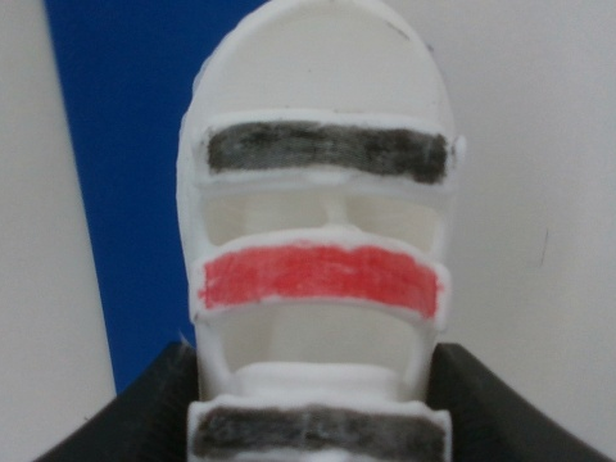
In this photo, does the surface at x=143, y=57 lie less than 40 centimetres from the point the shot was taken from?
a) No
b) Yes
b
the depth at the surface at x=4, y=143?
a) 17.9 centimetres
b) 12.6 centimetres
a
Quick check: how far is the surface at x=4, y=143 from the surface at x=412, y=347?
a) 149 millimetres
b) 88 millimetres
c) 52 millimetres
a
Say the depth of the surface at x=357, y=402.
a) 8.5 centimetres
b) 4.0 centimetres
a
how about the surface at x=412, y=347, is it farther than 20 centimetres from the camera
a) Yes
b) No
b
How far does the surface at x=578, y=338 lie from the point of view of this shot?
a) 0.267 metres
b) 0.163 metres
a
